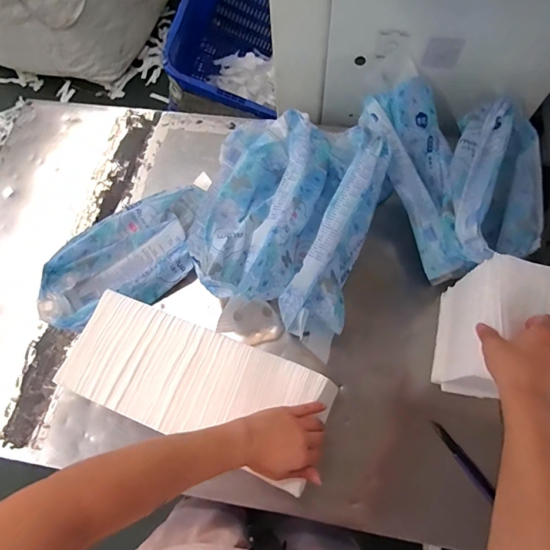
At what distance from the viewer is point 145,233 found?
0.702 metres

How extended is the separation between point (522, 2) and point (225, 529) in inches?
34.83

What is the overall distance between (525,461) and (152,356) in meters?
0.462

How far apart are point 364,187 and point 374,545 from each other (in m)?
1.253

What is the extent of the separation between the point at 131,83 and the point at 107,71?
11.3cm

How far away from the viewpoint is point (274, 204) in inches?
22.69

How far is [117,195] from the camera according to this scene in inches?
30.51

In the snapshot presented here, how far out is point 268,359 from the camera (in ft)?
1.798

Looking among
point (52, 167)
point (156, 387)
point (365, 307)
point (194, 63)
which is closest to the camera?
point (156, 387)

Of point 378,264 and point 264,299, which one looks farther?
point 378,264

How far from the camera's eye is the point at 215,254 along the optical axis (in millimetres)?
615

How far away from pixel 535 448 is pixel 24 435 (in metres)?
0.699

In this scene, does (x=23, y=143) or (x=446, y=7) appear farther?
(x=23, y=143)

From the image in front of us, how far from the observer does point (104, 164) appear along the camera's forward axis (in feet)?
2.623

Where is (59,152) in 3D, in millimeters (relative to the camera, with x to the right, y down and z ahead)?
(-464, -264, 813)

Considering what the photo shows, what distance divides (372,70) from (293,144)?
0.691 feet

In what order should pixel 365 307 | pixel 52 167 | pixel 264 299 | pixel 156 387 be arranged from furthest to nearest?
1. pixel 52 167
2. pixel 365 307
3. pixel 264 299
4. pixel 156 387

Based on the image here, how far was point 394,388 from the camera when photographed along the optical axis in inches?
25.42

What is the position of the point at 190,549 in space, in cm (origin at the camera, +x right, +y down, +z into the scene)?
(-10.3, 33.6, 46.2)

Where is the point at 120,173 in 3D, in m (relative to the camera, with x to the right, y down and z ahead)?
(-0.323, -0.213, 0.788)

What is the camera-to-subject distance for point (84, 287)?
0.706m

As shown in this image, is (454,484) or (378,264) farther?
(378,264)

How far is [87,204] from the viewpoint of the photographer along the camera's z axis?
30.41 inches
